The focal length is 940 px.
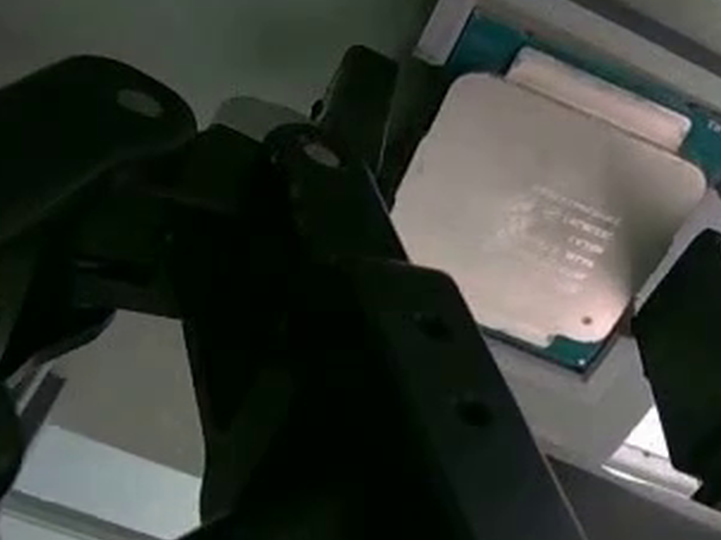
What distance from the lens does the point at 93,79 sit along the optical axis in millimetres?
106

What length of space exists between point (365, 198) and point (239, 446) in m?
0.030

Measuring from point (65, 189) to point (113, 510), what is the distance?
159 millimetres

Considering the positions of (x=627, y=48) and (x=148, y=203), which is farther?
(x=627, y=48)

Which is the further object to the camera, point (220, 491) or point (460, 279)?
point (460, 279)

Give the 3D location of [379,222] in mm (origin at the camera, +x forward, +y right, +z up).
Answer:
(104, 2, 5)

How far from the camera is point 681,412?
12.6cm

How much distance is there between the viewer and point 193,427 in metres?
0.205

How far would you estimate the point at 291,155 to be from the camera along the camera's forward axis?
11.0 centimetres

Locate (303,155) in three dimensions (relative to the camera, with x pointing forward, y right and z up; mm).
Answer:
(111, -6, 13)

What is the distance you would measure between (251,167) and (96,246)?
0.021m

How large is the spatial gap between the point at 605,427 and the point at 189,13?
0.113 meters

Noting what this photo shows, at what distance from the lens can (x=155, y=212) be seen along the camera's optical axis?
10.2cm

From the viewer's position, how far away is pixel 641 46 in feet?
0.435

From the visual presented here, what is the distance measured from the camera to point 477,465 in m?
0.072

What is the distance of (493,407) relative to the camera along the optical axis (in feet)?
0.261

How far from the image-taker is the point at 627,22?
0.134m

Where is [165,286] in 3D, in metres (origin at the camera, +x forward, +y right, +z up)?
(0.105, -0.021, -0.002)

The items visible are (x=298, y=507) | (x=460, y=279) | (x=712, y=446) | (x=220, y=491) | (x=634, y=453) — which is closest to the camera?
(x=298, y=507)

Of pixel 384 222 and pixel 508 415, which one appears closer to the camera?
pixel 508 415

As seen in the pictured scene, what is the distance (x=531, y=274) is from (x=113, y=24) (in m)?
0.079

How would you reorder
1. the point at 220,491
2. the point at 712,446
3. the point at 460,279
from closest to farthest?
1. the point at 220,491
2. the point at 712,446
3. the point at 460,279

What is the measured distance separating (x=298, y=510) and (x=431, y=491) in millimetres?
11
